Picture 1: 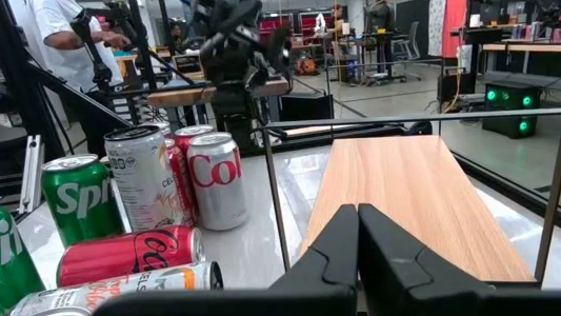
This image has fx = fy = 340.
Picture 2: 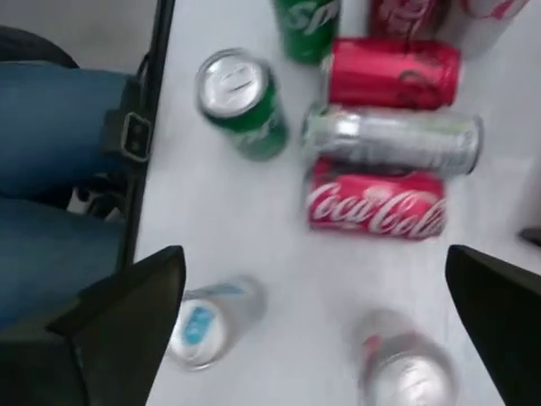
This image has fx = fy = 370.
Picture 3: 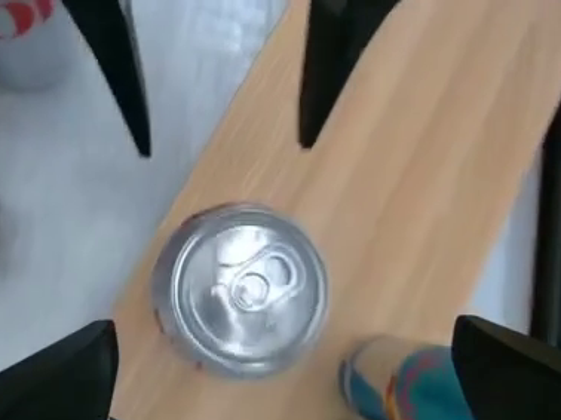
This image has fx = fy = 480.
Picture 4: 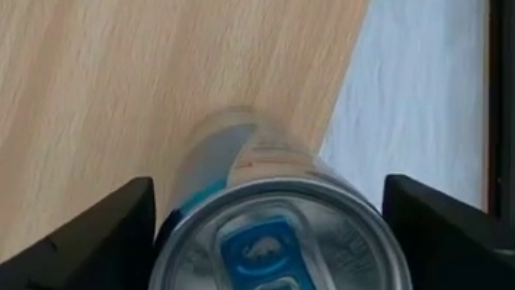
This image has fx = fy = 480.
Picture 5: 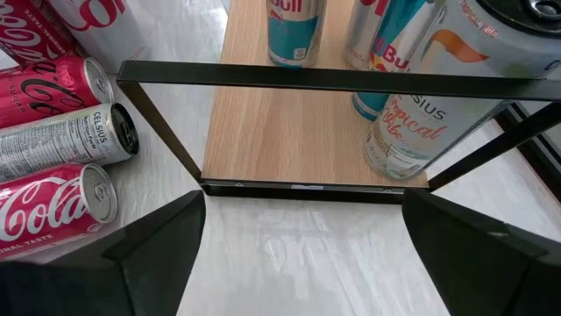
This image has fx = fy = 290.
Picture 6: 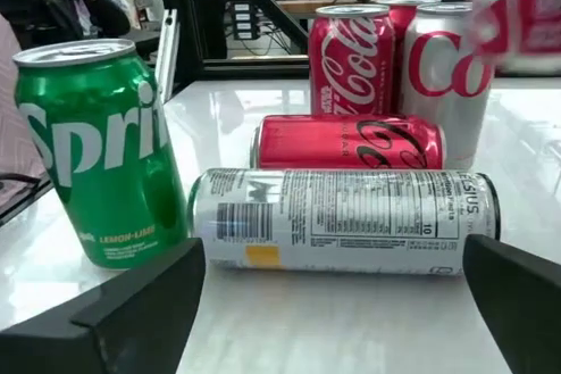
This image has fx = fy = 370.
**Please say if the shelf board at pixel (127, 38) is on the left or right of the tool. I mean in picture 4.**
From what I can see, left.

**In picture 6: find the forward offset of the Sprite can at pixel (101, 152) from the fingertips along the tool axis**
Looks like 7.8 centimetres.

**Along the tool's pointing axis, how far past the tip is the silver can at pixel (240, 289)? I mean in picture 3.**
5.5 centimetres in the pointing direction.

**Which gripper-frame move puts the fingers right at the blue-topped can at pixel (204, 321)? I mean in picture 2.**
The move is 6.5 centimetres left, 10.3 centimetres down and 10.4 centimetres forward.

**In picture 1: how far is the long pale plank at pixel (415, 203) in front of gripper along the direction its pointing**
It's 24.8 centimetres.

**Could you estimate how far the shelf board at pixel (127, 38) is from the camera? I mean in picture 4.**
Somewhere near 21.3 centimetres.

